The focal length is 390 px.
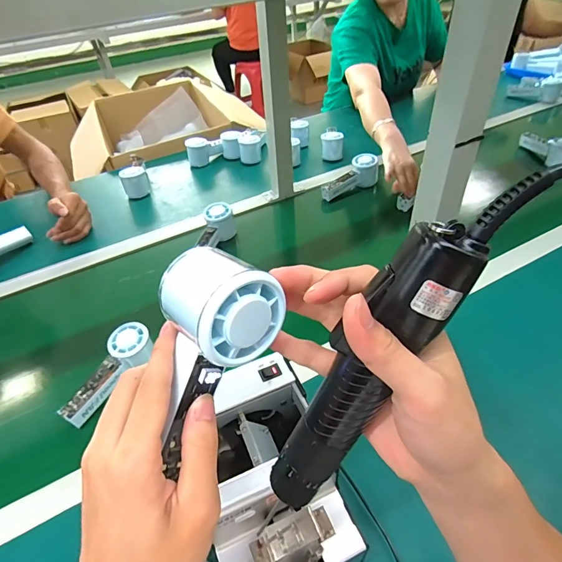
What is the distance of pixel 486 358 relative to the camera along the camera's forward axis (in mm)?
493

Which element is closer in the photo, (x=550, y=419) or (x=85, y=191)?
(x=550, y=419)

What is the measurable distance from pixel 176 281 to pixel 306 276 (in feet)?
0.270

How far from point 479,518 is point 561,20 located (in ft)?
7.641

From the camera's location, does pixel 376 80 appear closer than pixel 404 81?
Yes

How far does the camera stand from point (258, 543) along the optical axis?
342 millimetres

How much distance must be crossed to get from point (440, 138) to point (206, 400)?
14.53 inches

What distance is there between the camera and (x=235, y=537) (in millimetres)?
347

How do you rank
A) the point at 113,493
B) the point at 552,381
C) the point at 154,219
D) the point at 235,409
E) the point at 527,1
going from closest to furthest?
the point at 113,493 < the point at 235,409 < the point at 552,381 < the point at 154,219 < the point at 527,1

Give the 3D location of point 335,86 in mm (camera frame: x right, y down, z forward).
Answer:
(184, -657, 1316)

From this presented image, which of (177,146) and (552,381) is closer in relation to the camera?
(552,381)

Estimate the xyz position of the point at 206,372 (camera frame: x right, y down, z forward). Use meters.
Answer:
(-0.044, 0.054, 0.230)

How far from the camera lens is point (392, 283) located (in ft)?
0.621

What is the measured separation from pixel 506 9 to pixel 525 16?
207.9 cm

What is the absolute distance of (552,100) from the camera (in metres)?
1.217

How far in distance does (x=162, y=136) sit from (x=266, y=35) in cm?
90.0

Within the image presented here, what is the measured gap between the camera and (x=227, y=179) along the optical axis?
41.01 inches

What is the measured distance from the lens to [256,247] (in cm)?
99.2

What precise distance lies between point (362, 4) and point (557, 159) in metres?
0.680

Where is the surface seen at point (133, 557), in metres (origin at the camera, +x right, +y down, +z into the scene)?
(-0.072, 0.134, 0.190)

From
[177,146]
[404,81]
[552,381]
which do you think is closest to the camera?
[552,381]

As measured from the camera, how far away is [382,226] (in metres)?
0.978

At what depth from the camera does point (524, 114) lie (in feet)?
4.124
